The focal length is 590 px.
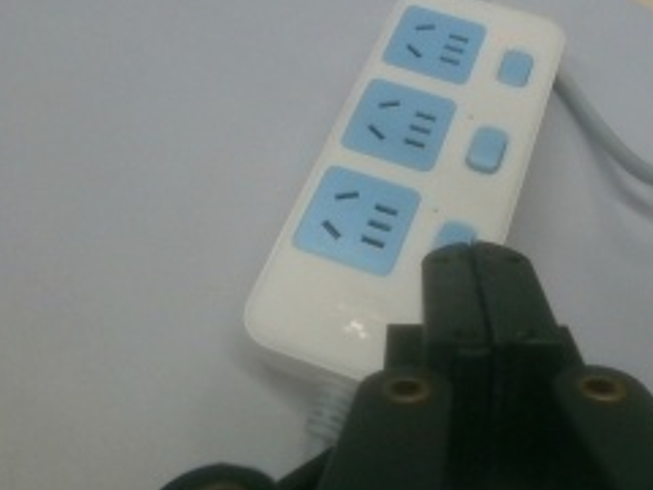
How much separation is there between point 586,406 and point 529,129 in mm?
164

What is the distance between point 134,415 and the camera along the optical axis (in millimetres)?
205

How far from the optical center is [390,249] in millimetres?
192

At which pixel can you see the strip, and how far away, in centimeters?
[387, 186], 20.3 centimeters

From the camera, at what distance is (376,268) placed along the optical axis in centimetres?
19.0

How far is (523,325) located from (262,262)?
0.502 feet

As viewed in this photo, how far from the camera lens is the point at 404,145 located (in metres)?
0.210

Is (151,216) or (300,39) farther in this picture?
(300,39)

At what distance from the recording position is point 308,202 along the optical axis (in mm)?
204

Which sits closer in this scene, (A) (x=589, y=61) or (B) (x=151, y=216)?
(B) (x=151, y=216)

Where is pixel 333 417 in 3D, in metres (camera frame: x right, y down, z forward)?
(0.003, 0.052, 0.179)

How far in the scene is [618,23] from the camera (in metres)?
0.271

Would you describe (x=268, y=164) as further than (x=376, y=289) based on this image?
Yes

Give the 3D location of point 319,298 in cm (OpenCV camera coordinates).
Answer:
(-0.1, 1.7, 18.7)

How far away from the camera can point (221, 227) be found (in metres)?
0.235

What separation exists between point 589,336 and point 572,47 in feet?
0.469

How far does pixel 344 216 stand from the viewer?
0.199 meters

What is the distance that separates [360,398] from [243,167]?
18.6cm
